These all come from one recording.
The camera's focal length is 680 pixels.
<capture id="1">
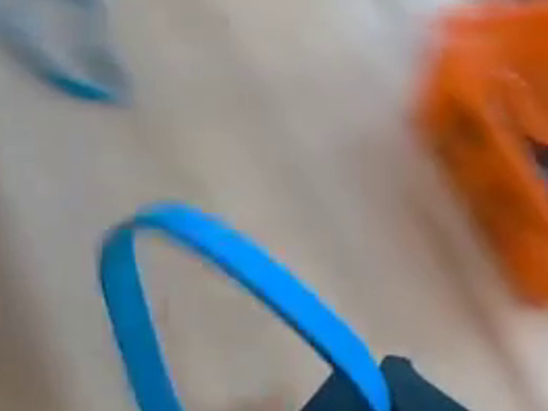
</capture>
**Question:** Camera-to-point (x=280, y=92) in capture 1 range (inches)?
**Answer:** 13.4 inches

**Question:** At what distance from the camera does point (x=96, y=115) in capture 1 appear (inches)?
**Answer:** 11.9 inches

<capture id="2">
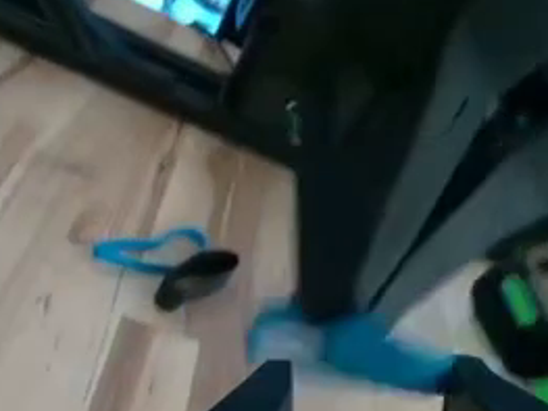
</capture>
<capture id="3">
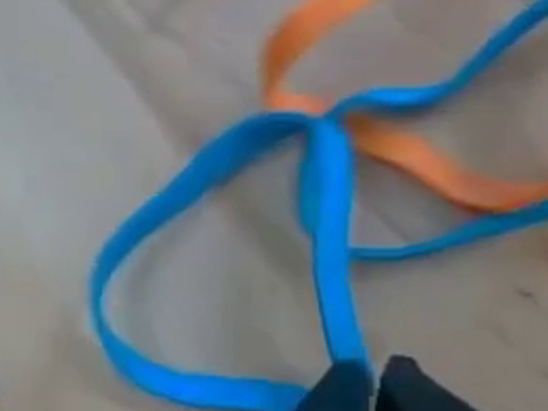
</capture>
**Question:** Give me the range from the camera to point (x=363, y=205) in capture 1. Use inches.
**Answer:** 12.7 inches

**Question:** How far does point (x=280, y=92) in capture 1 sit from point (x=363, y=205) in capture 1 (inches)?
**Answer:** 2.7 inches

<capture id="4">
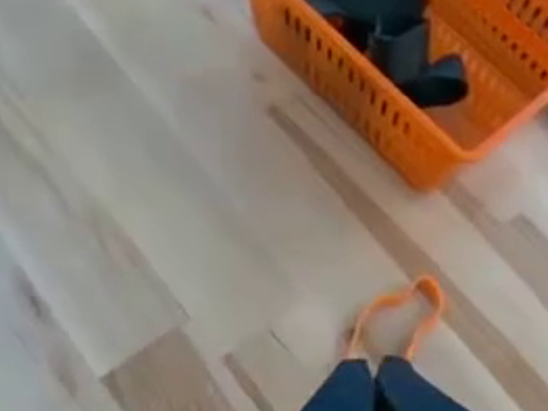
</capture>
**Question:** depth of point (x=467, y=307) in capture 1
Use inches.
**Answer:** 12.4 inches

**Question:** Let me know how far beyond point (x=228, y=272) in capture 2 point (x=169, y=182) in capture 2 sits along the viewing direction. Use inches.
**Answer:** 3.0 inches

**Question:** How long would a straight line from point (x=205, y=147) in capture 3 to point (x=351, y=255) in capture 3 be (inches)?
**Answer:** 1.4 inches

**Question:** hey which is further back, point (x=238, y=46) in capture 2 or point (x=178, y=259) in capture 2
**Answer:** point (x=238, y=46) in capture 2

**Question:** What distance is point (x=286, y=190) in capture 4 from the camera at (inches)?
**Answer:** 12.6 inches

